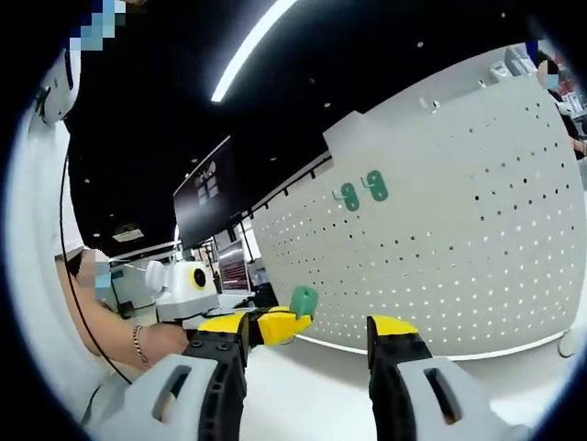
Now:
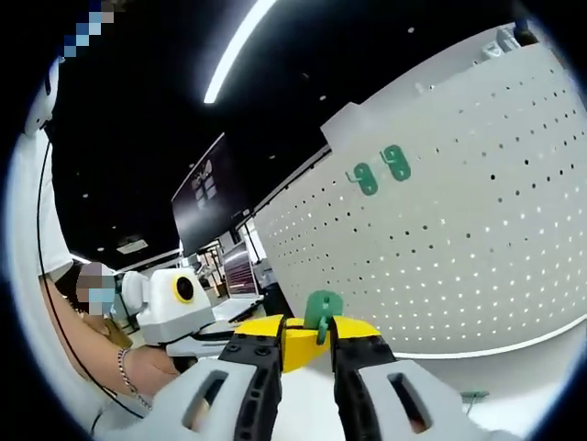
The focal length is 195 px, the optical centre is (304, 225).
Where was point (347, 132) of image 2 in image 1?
[347, 142]
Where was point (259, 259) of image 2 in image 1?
[252, 258]
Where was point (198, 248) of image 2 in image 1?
[196, 243]
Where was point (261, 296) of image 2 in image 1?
[253, 293]
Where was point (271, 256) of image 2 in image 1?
[265, 257]
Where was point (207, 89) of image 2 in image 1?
[216, 88]
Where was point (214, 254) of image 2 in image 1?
[208, 250]
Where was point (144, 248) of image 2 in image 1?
[140, 238]
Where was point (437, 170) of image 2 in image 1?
[411, 195]
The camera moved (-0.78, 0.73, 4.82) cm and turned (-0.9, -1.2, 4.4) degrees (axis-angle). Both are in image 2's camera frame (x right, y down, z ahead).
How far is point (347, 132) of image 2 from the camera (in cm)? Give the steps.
Match in image 1: (347, 142)
Lens distortion: too large to triangulate
Depth by eye ≈ 268.4 cm
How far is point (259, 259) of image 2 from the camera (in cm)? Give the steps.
Match in image 1: (252, 258)
Lens distortion: small
Corrected for the turn = (252, 258) rotated by (0.9, 1.2, -4.4) degrees = (259, 258)
Shift in y = 258 - 259 = -1 px, too small to triangulate
Depth by eye ≈ 473.8 cm
